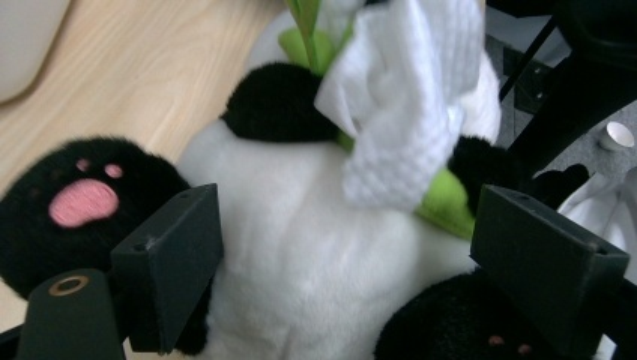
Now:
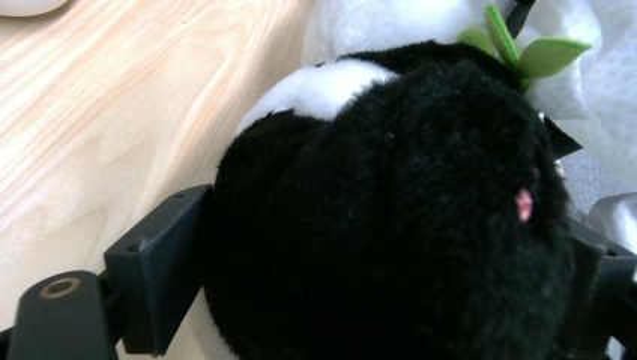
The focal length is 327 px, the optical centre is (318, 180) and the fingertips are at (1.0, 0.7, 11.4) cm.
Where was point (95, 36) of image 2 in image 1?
[57, 107]
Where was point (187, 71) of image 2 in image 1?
[139, 119]
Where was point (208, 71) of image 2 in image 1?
[158, 116]
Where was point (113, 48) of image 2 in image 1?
[74, 113]
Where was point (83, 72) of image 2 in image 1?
[48, 139]
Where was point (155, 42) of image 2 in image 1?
[110, 101]
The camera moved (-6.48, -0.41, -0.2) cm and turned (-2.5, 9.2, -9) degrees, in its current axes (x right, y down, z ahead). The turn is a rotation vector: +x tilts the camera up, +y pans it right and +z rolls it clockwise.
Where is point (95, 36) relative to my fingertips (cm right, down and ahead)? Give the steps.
Match in image 1: (57, 107)
Lens distortion: small
Corrected for the turn = (57, 107) rotated by (2.5, -9.2, 9) degrees = (-28, 27)
Disparity in x = -28 - 95 = -123 px
Pixels from centre = -28 - 318 = -346 px
Depth = (focal length * move right - pixels from centre * move ahead) / disparity = (327 * (-6.48) - (-346) * (-0.2)) / (-123) = (-2118.96 - 69.2) / (-123) = -2188.16 / (-123) = 17.8 cm
Right of the camera ~ -12.3 cm
Down from the camera ~ -7.9 cm
Offset = (right, down, depth) - fingertips = (-12.3, -7.9, 17.8) - (1.0, 0.7, 11.4) = (-13.3, -8.6, 6.4) cm
Between the fingers? no
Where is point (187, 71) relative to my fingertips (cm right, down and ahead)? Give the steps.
Match in image 1: (139, 119)
Lens distortion: small
Corrected for the turn = (139, 119) rotated by (2.5, -9.2, 9) degrees = (76, 61)
Disparity in x = 76 - 187 = -111 px
Pixels from centre = 76 - 318 = -242 px
Depth = (focal length * move right - pixels from centre * move ahead) / disparity = (327 * (-6.48) - (-242) * (-0.2)) / (-111) = (-2118.96 - 48.4) / (-111) = -2167.36 / (-111) = 19.5 cm
Right of the camera = (x - centre x) * depth / focal length = (187 - 318) * 19.5 / 327 = -7.8 cm
Down from the camera = (y - centre y) * depth / focal length = (71 - 180) * 19.5 / 327 = -6.5 cm
Offset = (right, down, depth) - fingertips = (-7.8, -6.5, 19.5) - (1.0, 0.7, 11.4) = (-8.8, -7.2, 8.1) cm
Between the fingers? no
